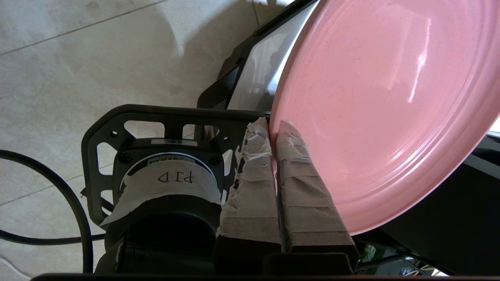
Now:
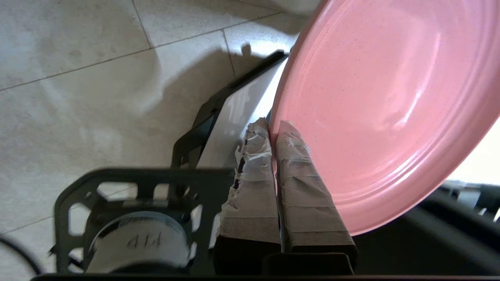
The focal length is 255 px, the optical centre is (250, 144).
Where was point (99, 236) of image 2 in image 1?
[128, 175]
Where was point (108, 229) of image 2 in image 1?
[137, 167]
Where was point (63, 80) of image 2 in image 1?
[83, 35]
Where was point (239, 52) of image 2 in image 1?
[264, 1]
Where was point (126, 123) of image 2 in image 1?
[148, 82]
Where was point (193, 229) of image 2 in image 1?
[225, 173]
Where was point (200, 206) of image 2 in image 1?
[230, 151]
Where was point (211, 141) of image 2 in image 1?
[236, 94]
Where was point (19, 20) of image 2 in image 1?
out of view
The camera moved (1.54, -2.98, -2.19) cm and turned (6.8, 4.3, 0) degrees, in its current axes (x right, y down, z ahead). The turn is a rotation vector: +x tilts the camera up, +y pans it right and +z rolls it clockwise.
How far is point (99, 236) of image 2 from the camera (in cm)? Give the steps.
Same point in image 1: (128, 175)
Lens distortion: small
With the camera's turn undone = (128, 175) rotated by (-6.8, -4.3, 0) degrees = (100, 208)
Parallax in y = 208 - 236 = -28 px
Pixels from centre = 208 - 144 = 64 px
Depth = (focal length × move down - pixels from centre × move ahead) / parallax = (255 × (-2.98) - 64 × (-2.19)) / (-28) = (-759.9 - (-140.16)) / (-28) = -619.74 / (-28) = 22.1 cm
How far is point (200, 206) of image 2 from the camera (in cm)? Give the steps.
Same point in image 1: (230, 151)
Lens distortion: small
With the camera's turn undone = (230, 151) rotated by (-6.8, -4.3, 0) degrees = (210, 182)
Parallax in y = 182 - 206 = -24 px
Pixels from centre = 182 - 144 = 38 px
Depth = (focal length × move down - pixels from centre × move ahead) / parallax = (255 × (-2.98) - 38 × (-2.19)) / (-24) = (-759.9 - (-83.22)) / (-24) = -676.68 / (-24) = 28.2 cm
